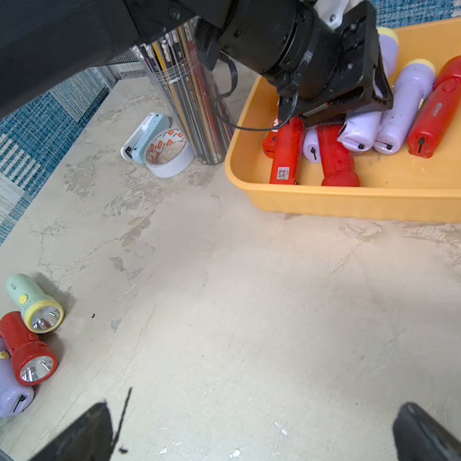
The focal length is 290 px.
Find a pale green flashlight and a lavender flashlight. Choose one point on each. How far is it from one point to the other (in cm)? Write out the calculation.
Pale green flashlight: pixel (41, 310), depth ~ 41.2 cm
Lavender flashlight: pixel (417, 77), depth ~ 37.1 cm
Offset across the image ~ 58.1 cm
Depth offset = 41.2 - 37.1 = 4.1 cm
Straight-line distance = sqrt(offset across the image**2 + depth offset**2) = sqrt(58.1**2 + 4.1**2) = 58.2 cm
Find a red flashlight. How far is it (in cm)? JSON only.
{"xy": [32, 357], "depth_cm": 37.2}
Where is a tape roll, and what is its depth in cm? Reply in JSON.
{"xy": [168, 158], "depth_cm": 53.9}
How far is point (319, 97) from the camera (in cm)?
26.9
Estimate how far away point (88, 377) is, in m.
0.378
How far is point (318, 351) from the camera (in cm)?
30.4
